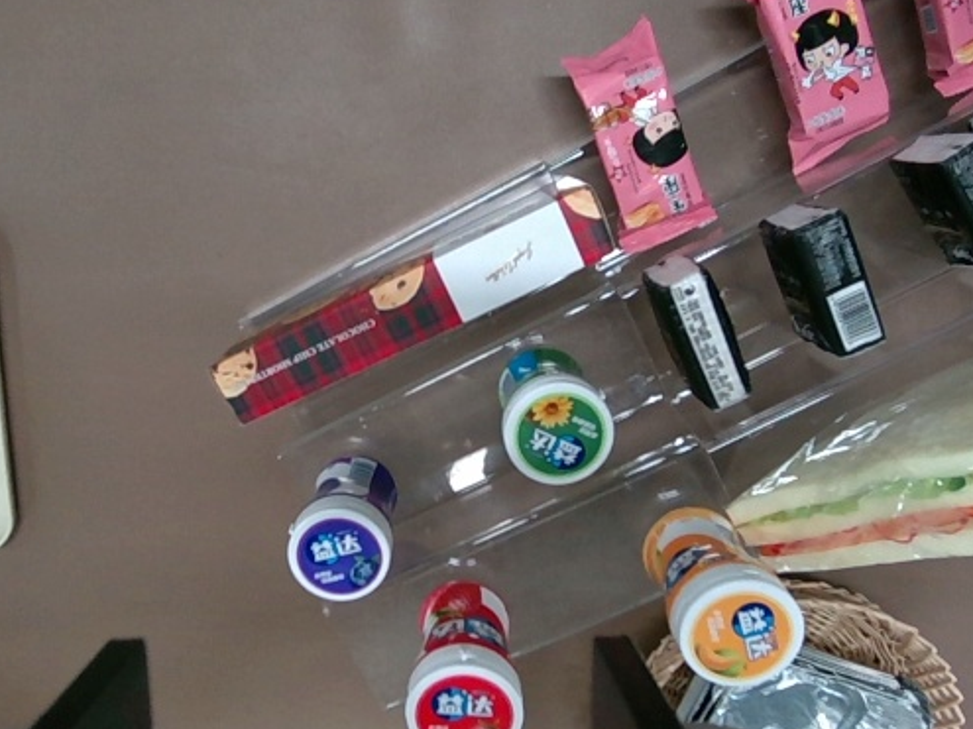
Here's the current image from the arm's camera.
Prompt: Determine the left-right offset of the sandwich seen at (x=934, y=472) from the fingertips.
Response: Right: 22.0cm

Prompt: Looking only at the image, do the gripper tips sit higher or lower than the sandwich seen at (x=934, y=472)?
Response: Lower

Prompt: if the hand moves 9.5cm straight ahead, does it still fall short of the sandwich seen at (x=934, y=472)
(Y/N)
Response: Y

